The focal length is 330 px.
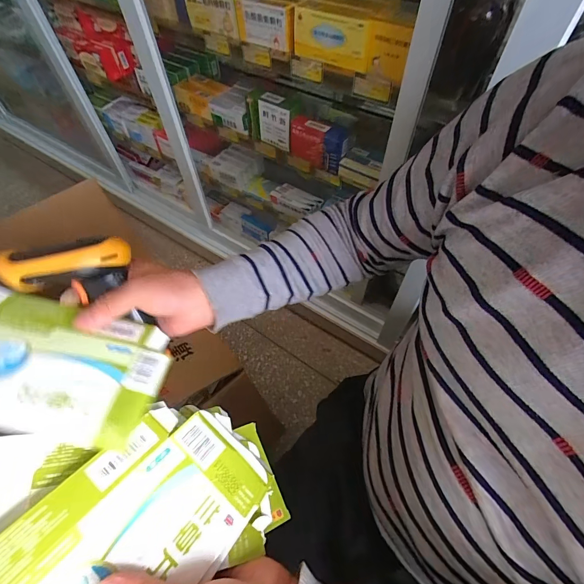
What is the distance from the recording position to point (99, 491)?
243 millimetres

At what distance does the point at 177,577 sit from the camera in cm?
23.4

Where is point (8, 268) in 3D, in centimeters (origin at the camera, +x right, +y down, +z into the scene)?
(-24.7, -2.0, 29.0)

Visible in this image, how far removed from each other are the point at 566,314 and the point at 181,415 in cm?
29.4

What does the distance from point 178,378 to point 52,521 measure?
85.1 cm

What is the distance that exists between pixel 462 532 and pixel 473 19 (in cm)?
64.0

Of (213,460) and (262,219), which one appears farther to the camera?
(262,219)

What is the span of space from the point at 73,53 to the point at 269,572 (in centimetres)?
135.9

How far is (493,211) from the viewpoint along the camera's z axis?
0.216 m

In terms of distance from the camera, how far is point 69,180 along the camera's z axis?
5.291 feet

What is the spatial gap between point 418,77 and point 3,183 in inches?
72.18

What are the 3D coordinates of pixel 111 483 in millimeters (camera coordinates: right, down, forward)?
(-134, 142, 248)

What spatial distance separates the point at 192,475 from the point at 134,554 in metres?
0.059

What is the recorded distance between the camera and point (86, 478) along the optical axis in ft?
0.803

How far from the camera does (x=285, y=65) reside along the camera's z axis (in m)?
0.652

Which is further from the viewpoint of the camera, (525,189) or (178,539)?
(178,539)

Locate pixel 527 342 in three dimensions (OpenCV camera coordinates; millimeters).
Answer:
(140, 30, 198)

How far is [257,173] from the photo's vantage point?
3.409 feet

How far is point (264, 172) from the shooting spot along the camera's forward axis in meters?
1.108

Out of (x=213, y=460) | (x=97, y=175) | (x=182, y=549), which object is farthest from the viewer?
(x=97, y=175)

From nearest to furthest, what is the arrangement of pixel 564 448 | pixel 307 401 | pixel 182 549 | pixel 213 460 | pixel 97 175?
pixel 564 448, pixel 182 549, pixel 213 460, pixel 307 401, pixel 97 175

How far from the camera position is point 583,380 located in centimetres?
17.5

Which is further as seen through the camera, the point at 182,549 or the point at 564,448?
the point at 182,549
